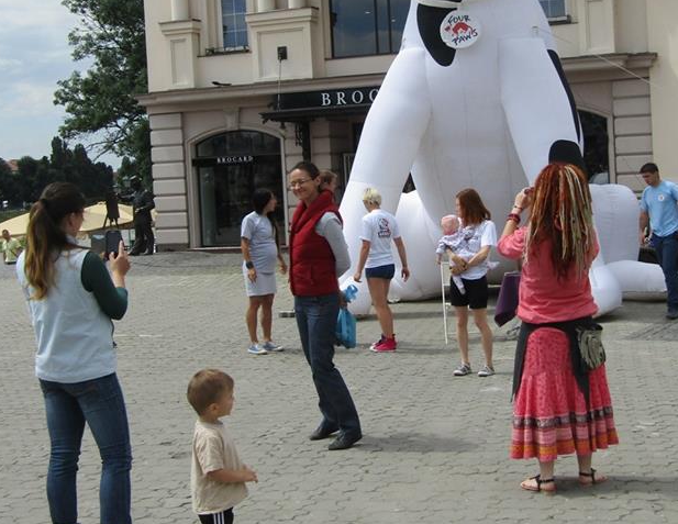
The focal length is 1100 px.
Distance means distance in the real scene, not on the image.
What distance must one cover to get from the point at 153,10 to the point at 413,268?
13137 mm

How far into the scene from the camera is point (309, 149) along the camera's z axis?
22164mm

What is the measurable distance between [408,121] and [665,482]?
6.30 m

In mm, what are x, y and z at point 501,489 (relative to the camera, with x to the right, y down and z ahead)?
(816, 1138, 5540)

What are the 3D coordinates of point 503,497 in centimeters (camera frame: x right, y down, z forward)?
(81, 115, 541)

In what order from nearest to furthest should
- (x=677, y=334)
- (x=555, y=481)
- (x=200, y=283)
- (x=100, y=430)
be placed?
(x=100, y=430) < (x=555, y=481) < (x=677, y=334) < (x=200, y=283)

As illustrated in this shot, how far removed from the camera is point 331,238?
21.6 ft

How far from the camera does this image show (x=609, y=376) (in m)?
8.22

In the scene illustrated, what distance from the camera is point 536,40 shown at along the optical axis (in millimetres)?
11098

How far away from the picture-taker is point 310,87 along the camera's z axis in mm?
21738

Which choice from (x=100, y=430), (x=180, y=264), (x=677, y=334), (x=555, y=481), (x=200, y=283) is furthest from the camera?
(x=180, y=264)

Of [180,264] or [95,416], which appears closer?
[95,416]

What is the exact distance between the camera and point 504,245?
556cm

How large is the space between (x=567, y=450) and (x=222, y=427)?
183 cm

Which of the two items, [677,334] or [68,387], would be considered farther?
[677,334]

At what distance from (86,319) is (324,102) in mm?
17162

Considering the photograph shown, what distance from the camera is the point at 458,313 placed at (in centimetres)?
864

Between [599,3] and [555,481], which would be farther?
[599,3]

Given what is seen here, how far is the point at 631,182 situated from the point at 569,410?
14776 mm

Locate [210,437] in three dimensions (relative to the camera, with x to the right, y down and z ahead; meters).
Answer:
(-0.50, 0.69, 4.41)

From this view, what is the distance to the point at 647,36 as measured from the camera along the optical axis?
1921cm

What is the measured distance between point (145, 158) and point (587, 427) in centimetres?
3498

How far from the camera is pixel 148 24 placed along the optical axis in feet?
76.4
